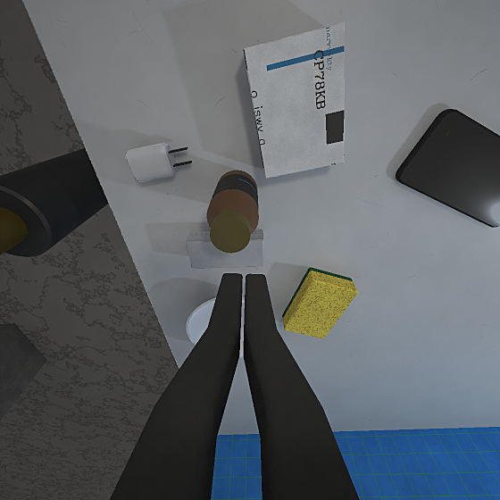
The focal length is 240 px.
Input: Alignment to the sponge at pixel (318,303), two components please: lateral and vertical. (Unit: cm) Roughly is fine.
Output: Right by 9 cm, then down by 16 cm
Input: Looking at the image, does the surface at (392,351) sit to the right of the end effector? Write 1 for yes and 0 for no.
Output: 1
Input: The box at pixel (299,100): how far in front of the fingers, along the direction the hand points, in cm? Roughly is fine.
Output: 15 cm
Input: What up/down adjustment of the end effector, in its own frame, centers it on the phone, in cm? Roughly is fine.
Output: Up by 1 cm
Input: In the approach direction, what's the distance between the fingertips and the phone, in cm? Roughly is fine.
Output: 17 cm
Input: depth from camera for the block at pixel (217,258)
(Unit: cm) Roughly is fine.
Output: 28 cm
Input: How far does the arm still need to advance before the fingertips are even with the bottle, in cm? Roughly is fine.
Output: 10 cm
